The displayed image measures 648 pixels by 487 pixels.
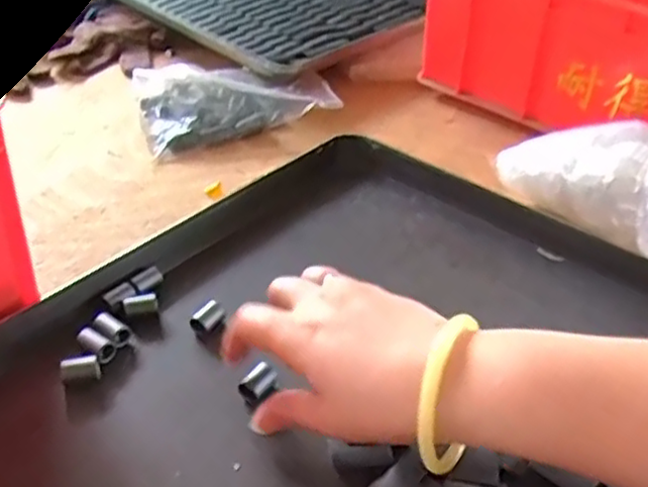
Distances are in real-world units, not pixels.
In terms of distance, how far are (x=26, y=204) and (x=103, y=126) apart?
0.132 metres

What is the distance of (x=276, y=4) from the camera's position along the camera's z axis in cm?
80.0

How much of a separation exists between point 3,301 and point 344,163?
29.0 cm

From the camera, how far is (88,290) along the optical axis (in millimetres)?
434

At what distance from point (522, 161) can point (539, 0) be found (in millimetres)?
149

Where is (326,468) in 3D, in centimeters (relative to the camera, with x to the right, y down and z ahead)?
(0.1, 11.5, 35.3)

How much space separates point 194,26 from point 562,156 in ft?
1.361

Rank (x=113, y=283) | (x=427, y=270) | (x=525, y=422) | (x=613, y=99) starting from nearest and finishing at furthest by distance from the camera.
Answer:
(x=525, y=422) → (x=113, y=283) → (x=427, y=270) → (x=613, y=99)

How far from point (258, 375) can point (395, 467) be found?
3.44 inches

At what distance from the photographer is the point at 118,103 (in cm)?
66.8

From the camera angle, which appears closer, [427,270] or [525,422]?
[525,422]

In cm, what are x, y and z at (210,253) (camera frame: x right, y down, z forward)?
(-8.1, 0.7, 49.4)

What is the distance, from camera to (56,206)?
1.744 ft

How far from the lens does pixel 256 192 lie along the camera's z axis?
532 mm

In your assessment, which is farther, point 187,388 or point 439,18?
point 439,18

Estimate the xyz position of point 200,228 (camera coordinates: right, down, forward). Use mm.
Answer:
(-89, -11, 496)

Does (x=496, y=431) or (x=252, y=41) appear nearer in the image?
(x=496, y=431)

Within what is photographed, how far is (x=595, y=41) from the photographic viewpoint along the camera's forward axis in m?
0.593

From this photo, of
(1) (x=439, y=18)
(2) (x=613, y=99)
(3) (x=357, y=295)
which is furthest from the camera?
(1) (x=439, y=18)

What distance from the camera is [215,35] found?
28.19 inches

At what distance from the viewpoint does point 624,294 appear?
479 mm

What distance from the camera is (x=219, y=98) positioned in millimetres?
663

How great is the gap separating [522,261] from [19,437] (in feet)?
1.153
